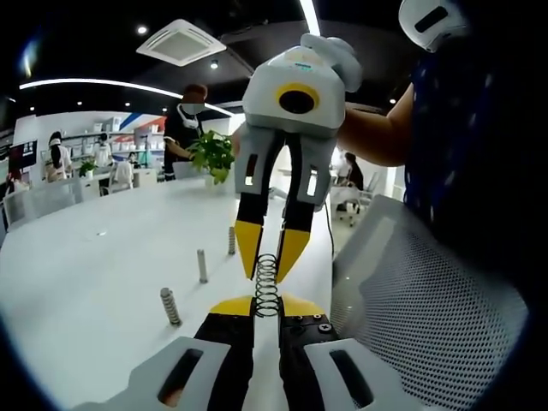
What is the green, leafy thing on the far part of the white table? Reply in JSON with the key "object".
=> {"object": "potted plant"}
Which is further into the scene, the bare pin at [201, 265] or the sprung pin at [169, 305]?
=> The bare pin, I'd say.
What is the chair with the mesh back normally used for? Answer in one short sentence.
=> It is normally used for sitting on.
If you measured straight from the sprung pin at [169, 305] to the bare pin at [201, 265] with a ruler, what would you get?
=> Estimated: 9.9 centimetres.
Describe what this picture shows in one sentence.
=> Two grippers with yellow tips meet at a metal spring above a white table with small upright pins, in a busy office with people and a green plant in the background.
